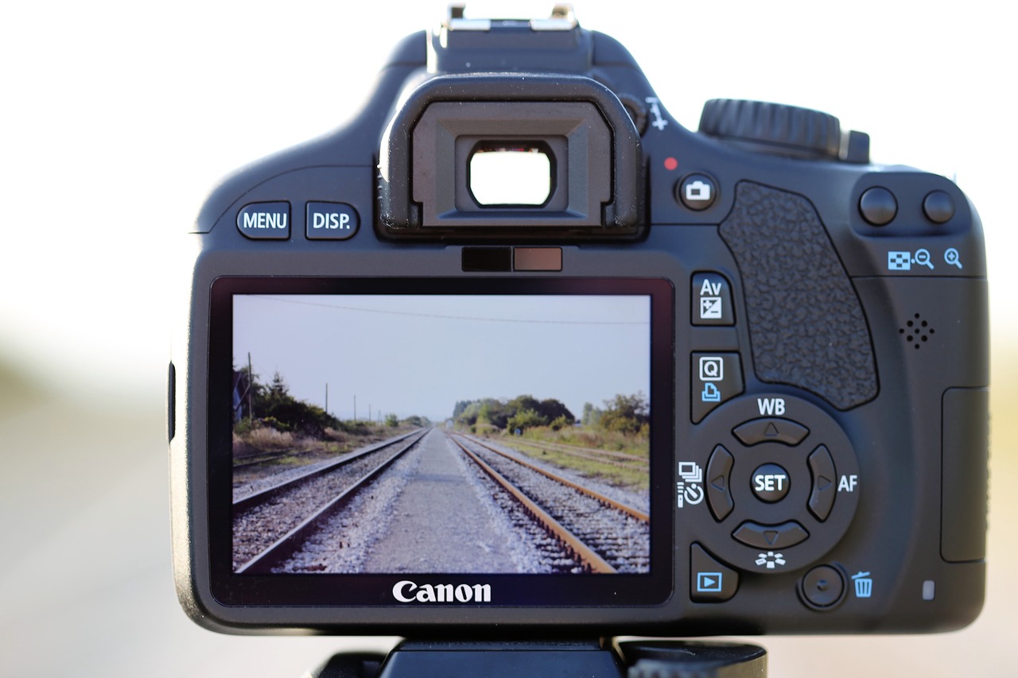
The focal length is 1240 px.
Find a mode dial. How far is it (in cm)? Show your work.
Location: (773, 127)
Edges: (701, 115), (840, 141)
Size in the image = sqrt((840 - 701)^2 + (141 - 115)^2) = 141 px
True size ≈ 2.2 cm
Distance = focal length * true size / size in the image = 1240 * 2.2 / 141 = 19.3 cm
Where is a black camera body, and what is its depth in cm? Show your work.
Location: (578, 369)
Edges: (175, 356), (988, 381)
Size in the image = sqrt((988 - 175)^2 + (381 - 356)^2) = 813 px
True size ≈ 12.3 cm
Distance = focal length * true size / size in the image = 1240 * 12.3 / 813 = 18.8 cm
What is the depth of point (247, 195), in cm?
18.9
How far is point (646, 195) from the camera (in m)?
0.191
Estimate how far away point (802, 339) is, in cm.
18.8
